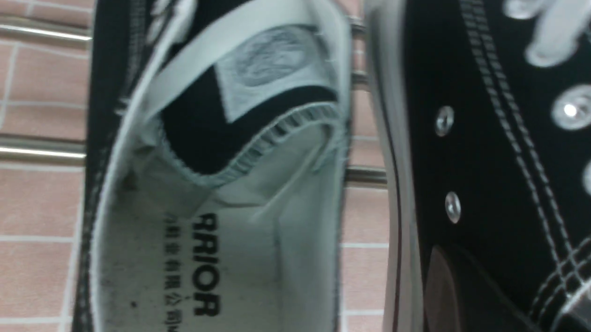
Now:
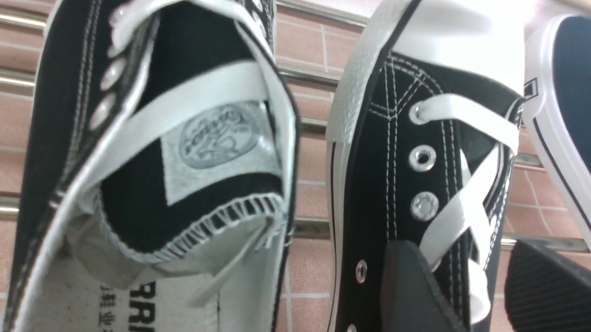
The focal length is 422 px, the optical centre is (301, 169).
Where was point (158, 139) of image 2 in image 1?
[213, 65]
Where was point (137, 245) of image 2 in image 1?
[200, 168]
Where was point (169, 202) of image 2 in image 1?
[230, 119]
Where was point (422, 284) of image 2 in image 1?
on the gripper
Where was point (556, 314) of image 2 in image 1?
on the gripper
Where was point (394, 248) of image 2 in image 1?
on the gripper
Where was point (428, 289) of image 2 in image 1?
on the gripper
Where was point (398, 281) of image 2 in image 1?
on the gripper
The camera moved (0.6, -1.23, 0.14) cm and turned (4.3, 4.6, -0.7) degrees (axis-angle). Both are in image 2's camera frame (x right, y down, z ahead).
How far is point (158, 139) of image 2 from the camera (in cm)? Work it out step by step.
In image 1: (213, 65)
Lens distortion: small
With the camera's turn undone = (213, 65) rotated by (-4.3, -4.6, 0.7) degrees = (180, 95)
Parallax in y = 95 − 139 = -44 px
Pixels from centre = 95 − 169 = -74 px
Depth = (focal length × move down − pixels from centre × move ahead) ÷ parallax = (422 × (-1.23) − (-74) × 0.14) ÷ (-44) = (-519.06 − (-10.36)) ÷ (-44) = -508.7 ÷ (-44) = 11.6 cm
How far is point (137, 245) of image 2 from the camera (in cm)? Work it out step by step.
In image 1: (200, 168)
Lens distortion: small
With the camera's turn undone = (200, 168) rotated by (-4.3, -4.6, 0.7) degrees = (163, 199)
Parallax in y = 199 − 245 = -46 px
Pixels from centre = 199 − 169 = 30 px
Depth = (focal length × move down − pixels from centre × move ahead) ÷ parallax = (422 × (-1.23) − 30 × 0.14) ÷ (-46) = (-519.06 − 4.2) ÷ (-46) = -523.26 ÷ (-46) = 11.4 cm
